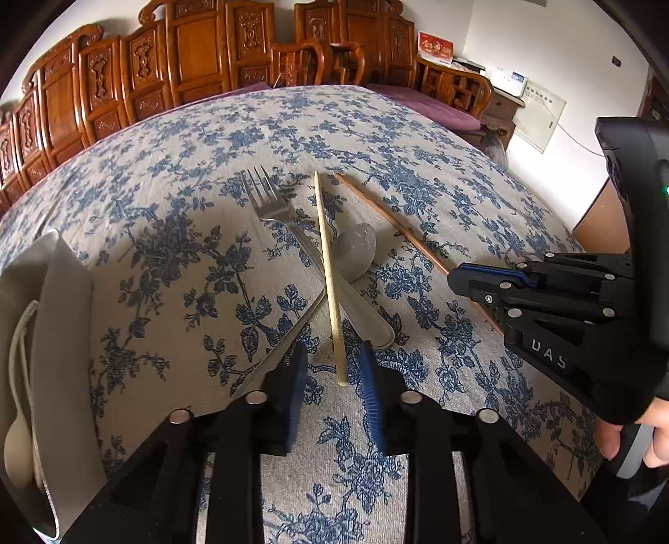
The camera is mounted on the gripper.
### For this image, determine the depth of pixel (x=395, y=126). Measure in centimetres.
Roughly 34.5 centimetres.

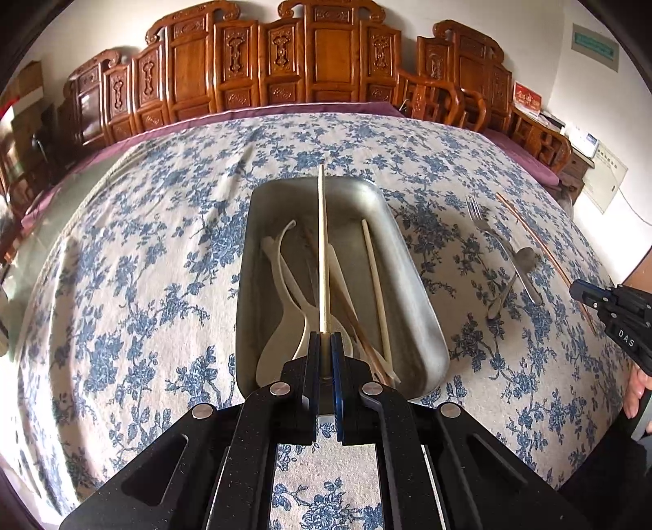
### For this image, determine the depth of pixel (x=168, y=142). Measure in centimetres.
Roughly 44.0 centimetres.

